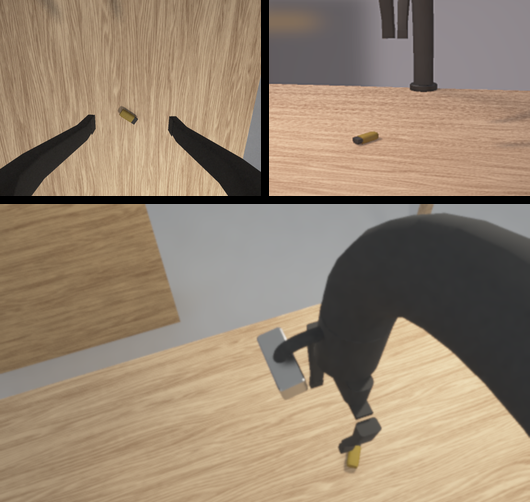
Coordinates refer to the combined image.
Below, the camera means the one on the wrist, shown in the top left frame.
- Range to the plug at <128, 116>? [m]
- ~0.331 m
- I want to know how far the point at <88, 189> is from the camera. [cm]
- ~39.5 cm
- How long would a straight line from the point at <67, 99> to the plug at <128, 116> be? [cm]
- ~15.5 cm
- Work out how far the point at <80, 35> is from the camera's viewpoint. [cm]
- ~30.0 cm
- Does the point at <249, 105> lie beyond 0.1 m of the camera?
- yes
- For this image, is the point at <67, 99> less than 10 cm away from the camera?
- no
